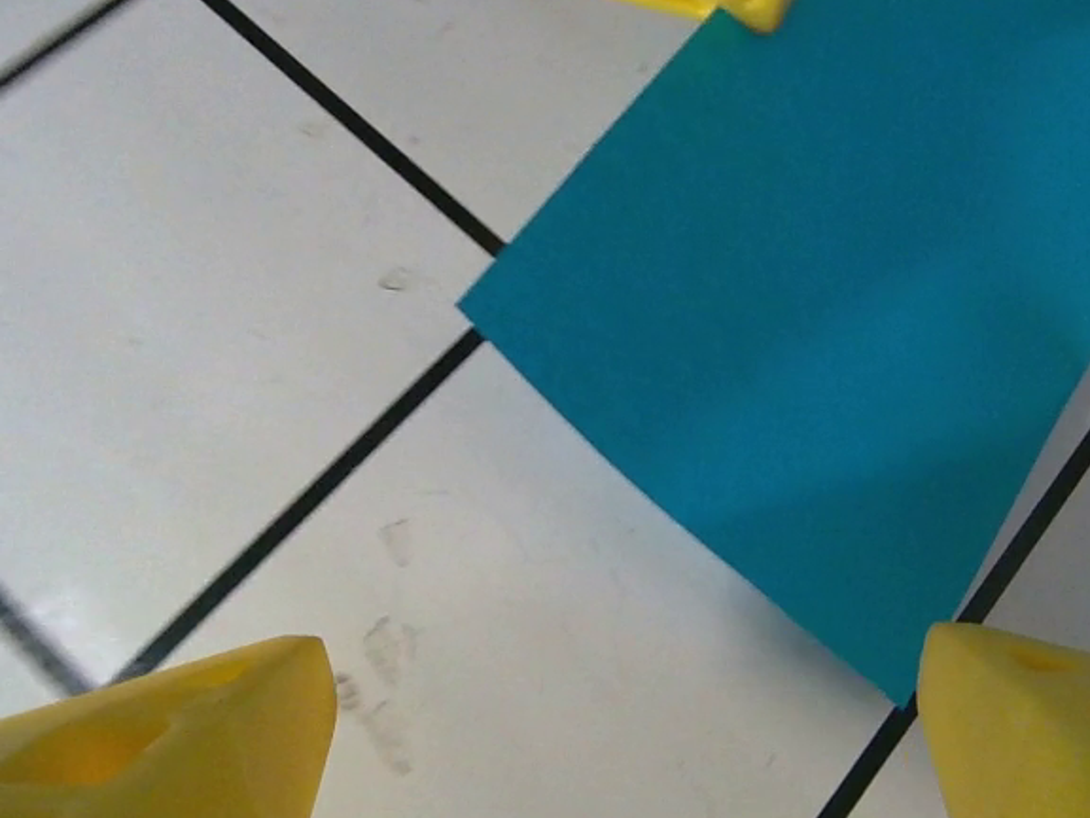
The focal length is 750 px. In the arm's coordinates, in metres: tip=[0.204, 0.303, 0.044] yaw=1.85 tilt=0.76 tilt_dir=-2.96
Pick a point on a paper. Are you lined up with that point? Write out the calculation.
Paper: pixel (822, 292)
Going straight down, the gripper lands at: (602, 659)
Error right in the picture ≈ 0.036 m
Error up in the picture ≈ 0.057 m
Picture right, in the arm's axes = (cos(yaw), sin(yaw)) = (cos(1.85), sin(1.85)) = (-0.276, 0.961)
Picture up, in the arm's axes = (-sin(yaw), cos(yaw)) = (-0.961, -0.276)
Move = error right × picture right + error up × picture up = 0.036 × (-0.276, 0.961) + 0.057 × (-0.961, -0.276) = (-0.065, 0.019) m
Goal = tip + move = (0.204, 0.303) + (-0.065, 0.019) = (0.139, 0.322) m
Distance to move = √((-0.065)² + 0.019²) = 0.068 m
Lined up (within 0.02 m)? 0.068 ≥ 0.02, so no
